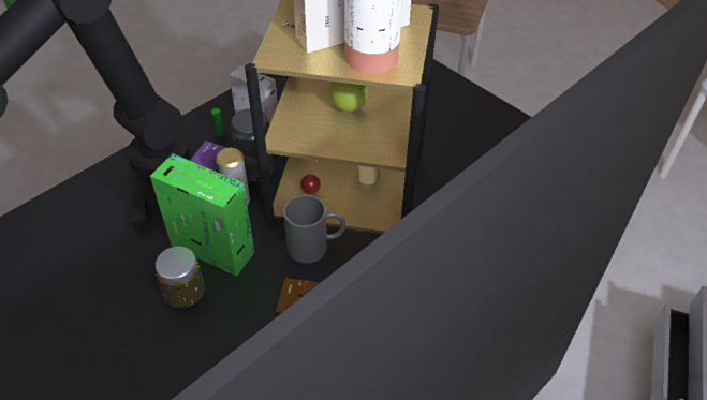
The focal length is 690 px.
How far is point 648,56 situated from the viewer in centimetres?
94.7

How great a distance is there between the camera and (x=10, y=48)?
107.3 centimetres

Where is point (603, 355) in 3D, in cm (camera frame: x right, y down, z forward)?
(78.3, 48.7, 217.0)

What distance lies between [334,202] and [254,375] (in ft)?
2.638

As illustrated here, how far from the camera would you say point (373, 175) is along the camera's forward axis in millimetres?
1417

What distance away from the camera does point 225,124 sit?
1.570m

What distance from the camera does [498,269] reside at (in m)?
1.003

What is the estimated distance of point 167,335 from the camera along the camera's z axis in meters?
1.215

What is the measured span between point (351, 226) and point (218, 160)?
0.955ft

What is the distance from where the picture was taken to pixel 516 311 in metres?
1.245

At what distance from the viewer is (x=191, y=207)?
3.926ft

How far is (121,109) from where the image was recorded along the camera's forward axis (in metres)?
1.378

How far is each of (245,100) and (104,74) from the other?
0.981 feet

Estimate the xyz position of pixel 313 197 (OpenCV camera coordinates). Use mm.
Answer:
(-74, -4, 1282)

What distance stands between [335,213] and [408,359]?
40.8 cm

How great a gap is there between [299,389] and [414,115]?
21.12 inches

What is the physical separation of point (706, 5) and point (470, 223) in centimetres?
54.6

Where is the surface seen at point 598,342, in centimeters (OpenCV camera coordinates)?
(77.7, 45.3, 219.9)
